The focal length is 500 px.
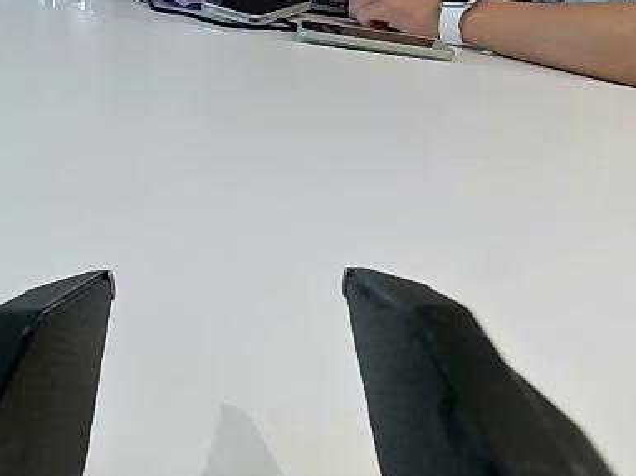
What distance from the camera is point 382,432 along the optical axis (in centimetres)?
9.0

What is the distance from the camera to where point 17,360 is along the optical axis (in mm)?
58

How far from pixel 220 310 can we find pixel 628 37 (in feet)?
1.92

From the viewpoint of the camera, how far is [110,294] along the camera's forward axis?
10.0cm

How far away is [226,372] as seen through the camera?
132 millimetres

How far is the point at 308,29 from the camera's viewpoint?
0.54 m

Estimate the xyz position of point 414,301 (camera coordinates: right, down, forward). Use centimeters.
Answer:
(1.4, 1.0, 8.0)

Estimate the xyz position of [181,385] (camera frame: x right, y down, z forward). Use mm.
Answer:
(-35, 38, 125)

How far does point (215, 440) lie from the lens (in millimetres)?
113

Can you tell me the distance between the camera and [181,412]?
4.63 inches

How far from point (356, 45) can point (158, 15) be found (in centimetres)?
21.8

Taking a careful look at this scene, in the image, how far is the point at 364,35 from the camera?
568 millimetres

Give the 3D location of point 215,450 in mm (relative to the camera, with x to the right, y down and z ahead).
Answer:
(-23, 48, 111)

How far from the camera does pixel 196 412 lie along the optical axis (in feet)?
0.39
